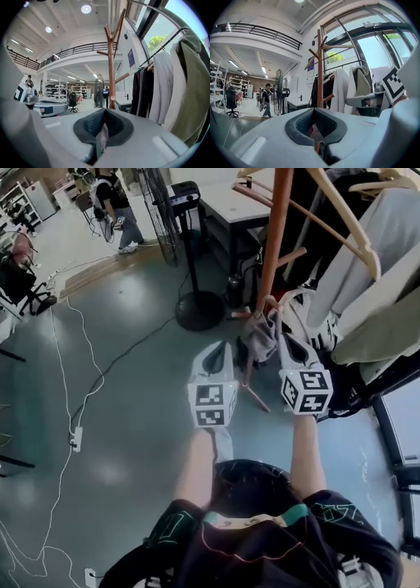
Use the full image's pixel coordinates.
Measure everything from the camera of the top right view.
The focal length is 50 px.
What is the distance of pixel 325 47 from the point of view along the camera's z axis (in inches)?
13.10

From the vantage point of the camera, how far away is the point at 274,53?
135.4cm

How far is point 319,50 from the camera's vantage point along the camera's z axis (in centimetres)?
33.1

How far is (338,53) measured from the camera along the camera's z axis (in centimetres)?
123.4

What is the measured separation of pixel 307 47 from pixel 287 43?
3.477 ft

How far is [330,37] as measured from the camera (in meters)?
1.456

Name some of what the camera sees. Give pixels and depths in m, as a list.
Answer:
- rack [320,75]: 0.301 m

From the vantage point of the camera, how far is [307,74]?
1.521 m

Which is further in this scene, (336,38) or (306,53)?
(306,53)

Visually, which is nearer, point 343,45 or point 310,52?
point 343,45

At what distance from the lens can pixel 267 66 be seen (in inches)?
94.36

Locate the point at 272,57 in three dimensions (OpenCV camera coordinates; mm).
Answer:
(-2017, -1289, 1843)

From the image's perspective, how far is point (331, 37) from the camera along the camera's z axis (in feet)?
4.478

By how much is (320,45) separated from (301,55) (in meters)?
2.036

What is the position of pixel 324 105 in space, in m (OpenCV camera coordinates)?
(0.144, 0.326, 0.736)

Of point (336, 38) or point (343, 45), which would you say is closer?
point (343, 45)

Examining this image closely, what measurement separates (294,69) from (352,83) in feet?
8.380

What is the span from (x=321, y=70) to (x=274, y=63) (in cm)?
331.9
